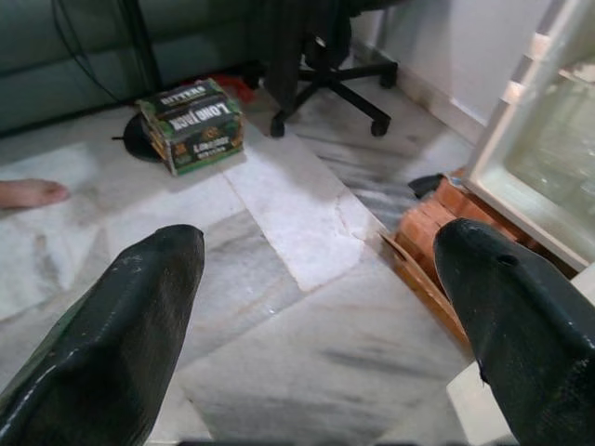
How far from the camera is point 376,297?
2.910 feet

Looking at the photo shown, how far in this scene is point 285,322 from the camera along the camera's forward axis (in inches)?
33.37

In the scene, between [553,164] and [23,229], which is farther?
[23,229]

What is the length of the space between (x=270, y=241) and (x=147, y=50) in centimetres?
66.6

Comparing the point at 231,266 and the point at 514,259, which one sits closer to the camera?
the point at 514,259

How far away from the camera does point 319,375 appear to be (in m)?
0.78

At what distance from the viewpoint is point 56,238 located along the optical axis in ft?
3.16

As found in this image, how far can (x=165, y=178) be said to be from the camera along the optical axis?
111.3cm

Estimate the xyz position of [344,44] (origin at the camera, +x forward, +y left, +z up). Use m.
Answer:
(0.936, -0.110, 0.444)

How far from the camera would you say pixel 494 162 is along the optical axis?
2.585 ft

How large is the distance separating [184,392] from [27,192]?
0.71 metres

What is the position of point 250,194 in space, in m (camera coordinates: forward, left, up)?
(1.087, 0.142, 0.082)

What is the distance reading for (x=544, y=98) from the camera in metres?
0.69

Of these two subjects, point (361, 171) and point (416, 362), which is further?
point (361, 171)

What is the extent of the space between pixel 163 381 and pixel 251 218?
961 mm

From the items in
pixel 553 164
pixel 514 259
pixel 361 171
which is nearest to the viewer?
pixel 514 259

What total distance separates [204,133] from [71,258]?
18.39 inches

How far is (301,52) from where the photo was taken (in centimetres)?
94.0

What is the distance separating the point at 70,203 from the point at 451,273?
1155mm

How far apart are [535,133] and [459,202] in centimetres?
20.4

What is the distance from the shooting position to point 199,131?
41.01 inches

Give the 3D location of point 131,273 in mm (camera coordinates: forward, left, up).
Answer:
(70, 31, -9)

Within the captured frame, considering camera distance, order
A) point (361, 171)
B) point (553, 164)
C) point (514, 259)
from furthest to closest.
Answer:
point (361, 171) → point (553, 164) → point (514, 259)
